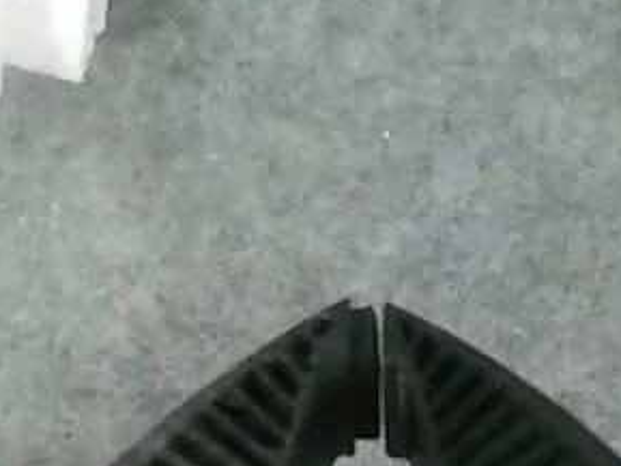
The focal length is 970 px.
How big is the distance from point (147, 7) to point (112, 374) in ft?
0.252

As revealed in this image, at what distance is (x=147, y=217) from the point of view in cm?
19.5

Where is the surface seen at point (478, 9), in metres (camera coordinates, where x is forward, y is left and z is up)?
(0.175, -0.030, 0.041)

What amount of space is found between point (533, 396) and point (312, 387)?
26mm

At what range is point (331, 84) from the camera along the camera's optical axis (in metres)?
0.182

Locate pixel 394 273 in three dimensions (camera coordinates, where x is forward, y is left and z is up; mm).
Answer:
(197, -17, -8)

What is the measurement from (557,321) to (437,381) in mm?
90

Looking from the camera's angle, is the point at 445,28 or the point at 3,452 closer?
the point at 445,28

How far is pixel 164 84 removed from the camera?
0.184 meters

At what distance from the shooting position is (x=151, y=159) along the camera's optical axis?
0.190 meters

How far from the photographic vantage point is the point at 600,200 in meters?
0.189

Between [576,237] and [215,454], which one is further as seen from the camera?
[576,237]

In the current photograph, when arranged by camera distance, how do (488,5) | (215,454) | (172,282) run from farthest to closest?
(172,282) → (488,5) → (215,454)

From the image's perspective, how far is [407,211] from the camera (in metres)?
0.192

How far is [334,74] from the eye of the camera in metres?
0.182

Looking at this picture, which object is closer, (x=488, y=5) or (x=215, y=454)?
(x=215, y=454)

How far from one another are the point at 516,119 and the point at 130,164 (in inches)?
2.92

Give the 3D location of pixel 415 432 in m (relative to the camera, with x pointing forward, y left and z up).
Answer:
(0.114, -0.012, -0.023)

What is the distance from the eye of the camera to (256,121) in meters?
0.186

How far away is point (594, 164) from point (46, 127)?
0.104 meters

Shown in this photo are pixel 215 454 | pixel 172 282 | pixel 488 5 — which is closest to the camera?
pixel 215 454

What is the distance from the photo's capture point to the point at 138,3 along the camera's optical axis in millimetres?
178

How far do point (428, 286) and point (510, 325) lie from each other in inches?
0.77
